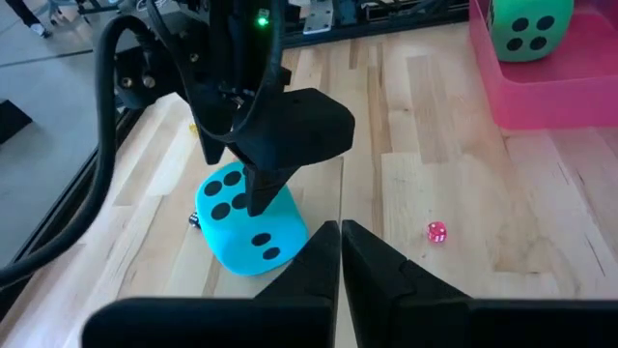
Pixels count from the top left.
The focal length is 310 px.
<question>If the robot turned its wrist camera as little as possible so that the green die at (526, 22) ended up dead centre, would it turn left or right?</question>
<answer>Right.</answer>
<question>Is the pink tray at (554, 92)'s pixel x-coordinate greater than half the image width?</question>
<answer>Yes.</answer>
